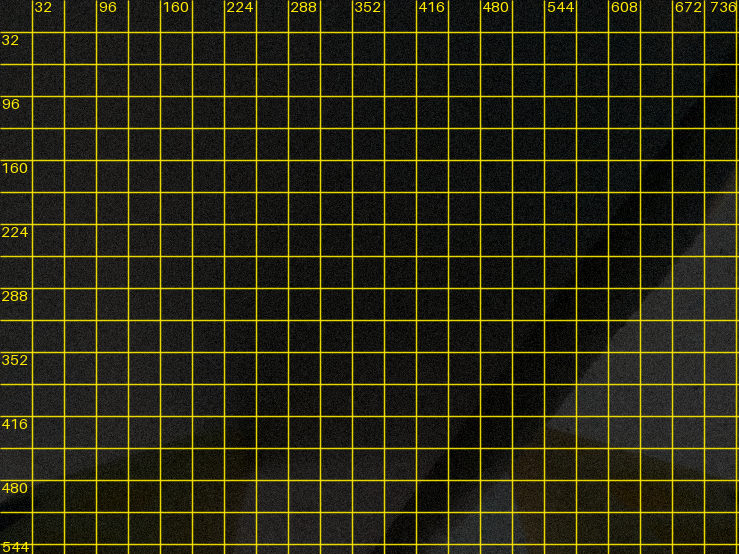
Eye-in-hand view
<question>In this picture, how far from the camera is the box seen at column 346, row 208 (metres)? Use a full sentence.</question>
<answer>Looking through the camera, the box seen at column 346, row 208 is about 0.083m away.</answer>
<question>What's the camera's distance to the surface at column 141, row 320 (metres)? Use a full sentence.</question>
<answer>The range from the camera to the surface at column 141, row 320 is 0.103m.</answer>
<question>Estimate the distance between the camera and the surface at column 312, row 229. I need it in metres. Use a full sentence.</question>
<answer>The surface at column 312, row 229 appears at a camera distance of 0.086m.</answer>
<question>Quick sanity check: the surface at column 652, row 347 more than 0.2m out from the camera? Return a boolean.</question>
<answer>False</answer>
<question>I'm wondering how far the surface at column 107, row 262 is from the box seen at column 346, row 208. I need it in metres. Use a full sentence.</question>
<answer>The direct distance between the box seen at column 346, row 208 and the surface at column 107, row 262 works out to 0.057m.</answer>
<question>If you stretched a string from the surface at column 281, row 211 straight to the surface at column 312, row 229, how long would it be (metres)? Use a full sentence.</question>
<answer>The 3D distance between the surface at column 281, row 211 and the surface at column 312, row 229 comes to 0.007m.</answer>
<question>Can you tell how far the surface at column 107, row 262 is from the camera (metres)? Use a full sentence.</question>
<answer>In camera coordinates, the surface at column 107, row 262 has a depth of 0.099m.</answer>
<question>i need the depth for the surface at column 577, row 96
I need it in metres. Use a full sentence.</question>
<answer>In this image, the depth of the surface at column 577, row 96 is roughly 0.068m.</answer>
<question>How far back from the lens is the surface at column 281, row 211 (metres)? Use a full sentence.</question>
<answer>Along the camera's viewing axis, the surface at column 281, row 211 is 0.086m out.</answer>
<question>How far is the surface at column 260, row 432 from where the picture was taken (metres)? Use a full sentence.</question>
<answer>The surface at column 260, row 432 sits 0.102m from the camera.</answer>
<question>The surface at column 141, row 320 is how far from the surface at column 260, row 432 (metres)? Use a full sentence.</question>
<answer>The vector from the surface at column 260, row 432 to the surface at column 141, row 320 has a length of 0.037m.</answer>
